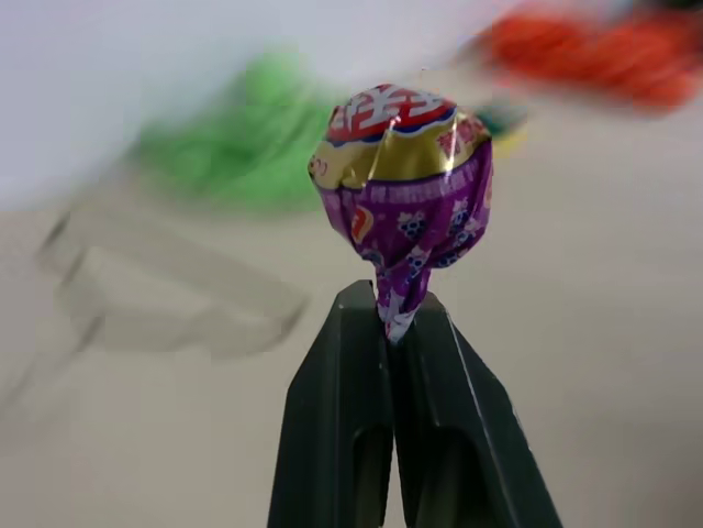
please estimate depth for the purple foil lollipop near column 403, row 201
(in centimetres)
around 6.6 cm
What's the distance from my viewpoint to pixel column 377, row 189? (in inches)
around 2.6 in
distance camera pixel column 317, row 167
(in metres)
around 0.077 m
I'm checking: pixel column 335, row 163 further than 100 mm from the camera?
no
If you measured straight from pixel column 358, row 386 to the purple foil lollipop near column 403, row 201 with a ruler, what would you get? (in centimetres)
around 2.8 cm
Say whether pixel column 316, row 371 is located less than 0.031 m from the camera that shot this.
no
